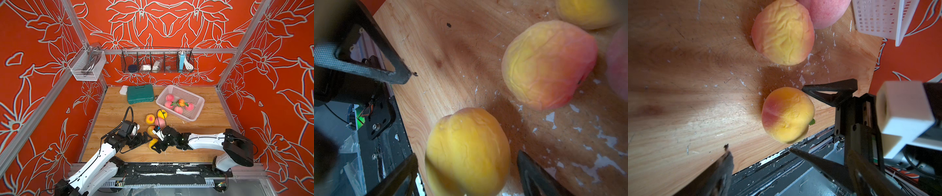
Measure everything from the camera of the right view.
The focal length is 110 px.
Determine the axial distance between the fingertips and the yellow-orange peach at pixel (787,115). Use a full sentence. Ignoring sideways offset, the yellow-orange peach at pixel (787,115) is ahead of the fingertips along the gripper's axis by 4.8 cm.
